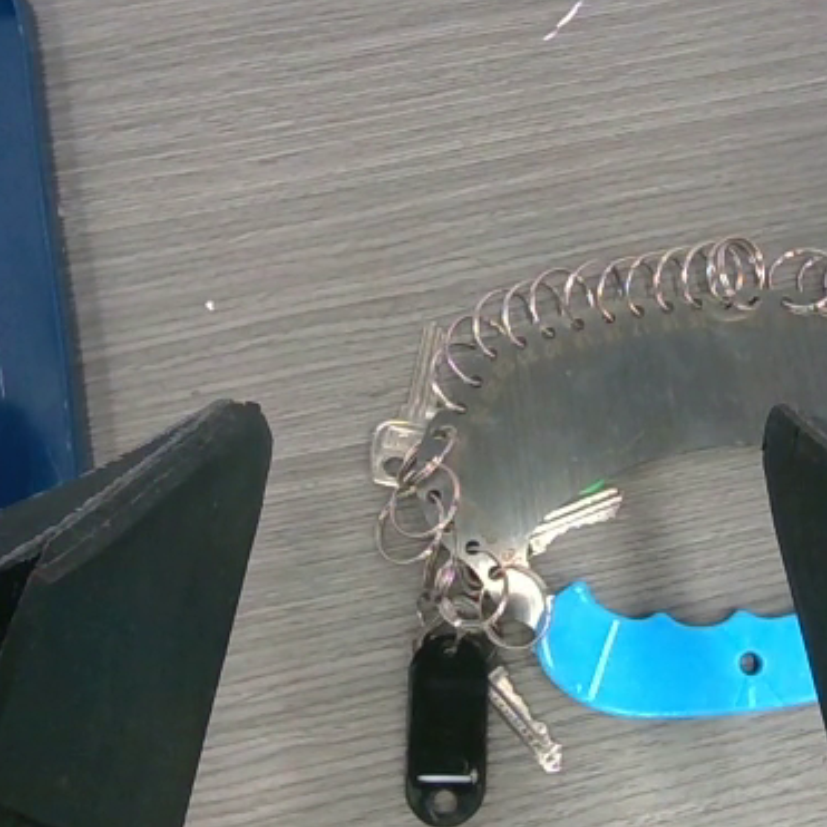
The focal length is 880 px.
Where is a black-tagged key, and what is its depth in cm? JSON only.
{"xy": [446, 765], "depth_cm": 22.9}
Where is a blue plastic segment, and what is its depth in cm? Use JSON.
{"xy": [654, 665], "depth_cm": 23.8}
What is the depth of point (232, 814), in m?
0.23
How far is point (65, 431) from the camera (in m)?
0.26
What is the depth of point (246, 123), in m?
0.30
